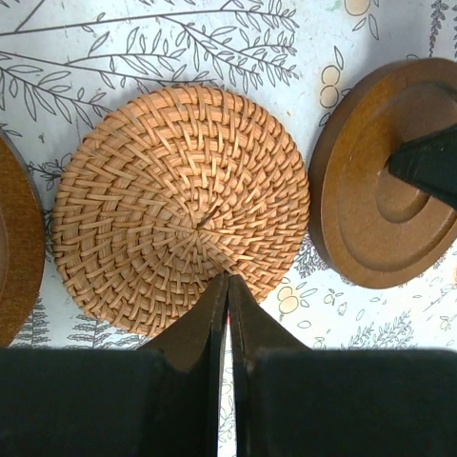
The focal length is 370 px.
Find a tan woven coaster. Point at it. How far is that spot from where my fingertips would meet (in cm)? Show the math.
Where the fingertips would meet: pixel (226, 280), depth ≈ 14.9 cm
Tan woven coaster: pixel (183, 190), depth ≈ 12.9 cm
Forward = object depth − fingertip depth = 12.9 − 14.9 = -2.0 cm
Right of the fingertips ≈ -1.4 cm
Down from the fingertips ≈ -3.3 cm
Straight-line distance = √(forward² + right² + down²) = √((-2.0)² + (-1.4)² + (-3.3)²) = 4.1 cm
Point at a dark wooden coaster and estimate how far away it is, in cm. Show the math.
Location: (378, 228)
Edge pixels: (369, 287), (413, 61)
Size in the image = √((413 − 369)² + (287 − 61)²) = 230 px
Physical size ≈ 10.6 cm
Distance from the camera = focal length × physical size ÷ size in the image = 370 × 10.6 ÷ 230 = 17.1 cm
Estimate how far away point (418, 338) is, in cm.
24.2
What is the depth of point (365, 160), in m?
0.160
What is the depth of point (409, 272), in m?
0.199
